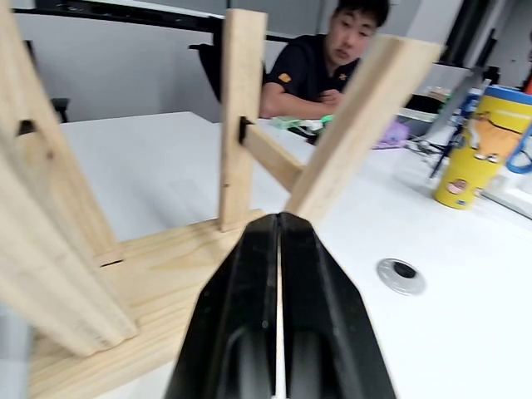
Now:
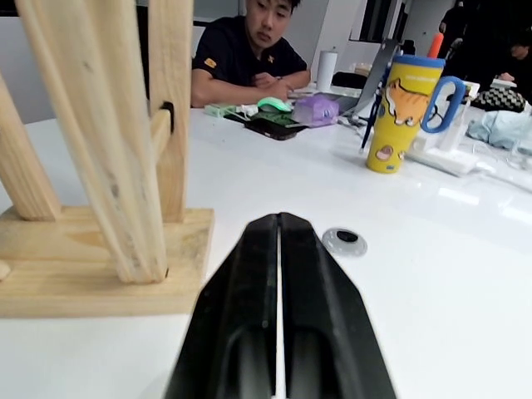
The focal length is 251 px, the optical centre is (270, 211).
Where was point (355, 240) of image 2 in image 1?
[413, 276]
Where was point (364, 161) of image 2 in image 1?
[431, 192]
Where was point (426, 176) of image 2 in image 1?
[502, 219]
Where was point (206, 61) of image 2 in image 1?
[280, 76]
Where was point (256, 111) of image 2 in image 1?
[320, 127]
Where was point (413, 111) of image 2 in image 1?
[499, 148]
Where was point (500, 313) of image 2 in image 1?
out of view
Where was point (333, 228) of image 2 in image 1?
[389, 259]
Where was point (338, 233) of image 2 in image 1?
[395, 265]
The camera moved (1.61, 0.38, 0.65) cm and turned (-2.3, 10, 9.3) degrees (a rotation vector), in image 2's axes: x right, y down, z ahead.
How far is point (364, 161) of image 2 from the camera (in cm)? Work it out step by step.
Match in image 1: (431, 192)
Lens distortion: small
With the camera's turn undone = (431, 192) rotated by (2.3, -10, -9.3) degrees = (370, 164)
Shift in x = 370 - 364 = 6 px, too small to triangulate
Depth by eye: about 57.6 cm
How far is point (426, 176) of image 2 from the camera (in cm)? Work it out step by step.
Match in image 1: (502, 219)
Lens distortion: small
With the camera's turn undone = (502, 219) rotated by (2.3, -10, -9.3) degrees = (430, 179)
Shift in x = 430 - 426 = 4 px, too small to triangulate
Depth by eye: about 53.4 cm
